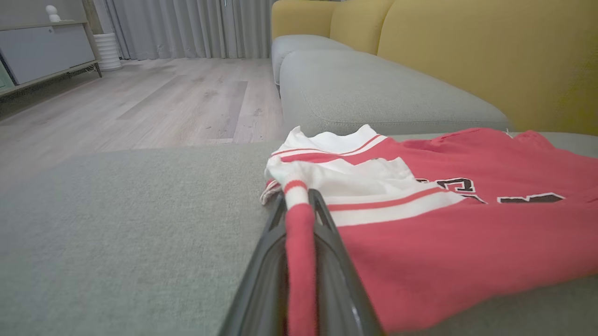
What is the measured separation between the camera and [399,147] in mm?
287

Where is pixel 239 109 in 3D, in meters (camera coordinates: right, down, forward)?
(-0.385, -0.447, 1.484)

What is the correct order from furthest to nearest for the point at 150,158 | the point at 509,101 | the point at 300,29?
the point at 300,29 → the point at 509,101 → the point at 150,158

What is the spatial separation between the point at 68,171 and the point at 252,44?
3.374 m

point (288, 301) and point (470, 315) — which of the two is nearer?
point (288, 301)

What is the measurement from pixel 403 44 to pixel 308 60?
1.715ft

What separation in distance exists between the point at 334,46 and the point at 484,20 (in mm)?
1020

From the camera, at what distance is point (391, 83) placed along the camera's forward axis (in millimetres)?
645

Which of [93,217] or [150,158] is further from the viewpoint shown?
[150,158]

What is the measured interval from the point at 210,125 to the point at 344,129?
97.9 centimetres

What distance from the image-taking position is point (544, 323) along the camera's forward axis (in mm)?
125

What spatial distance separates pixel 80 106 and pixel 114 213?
6.296 feet

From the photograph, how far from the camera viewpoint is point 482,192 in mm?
218

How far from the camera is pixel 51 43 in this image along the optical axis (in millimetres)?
1589

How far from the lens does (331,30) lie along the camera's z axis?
226.2 cm

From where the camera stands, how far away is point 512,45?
1.977 feet

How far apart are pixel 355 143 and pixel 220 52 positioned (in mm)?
3450

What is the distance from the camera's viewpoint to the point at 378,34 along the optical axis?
1.389 metres

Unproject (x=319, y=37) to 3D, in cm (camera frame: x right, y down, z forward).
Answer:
(19.2, -129.8, 208.4)

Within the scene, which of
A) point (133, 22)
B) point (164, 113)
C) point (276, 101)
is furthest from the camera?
point (133, 22)

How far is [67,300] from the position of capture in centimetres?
13.6

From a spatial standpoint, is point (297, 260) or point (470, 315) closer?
point (297, 260)

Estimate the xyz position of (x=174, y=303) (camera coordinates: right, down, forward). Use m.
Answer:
(-0.076, 0.077, 0.137)
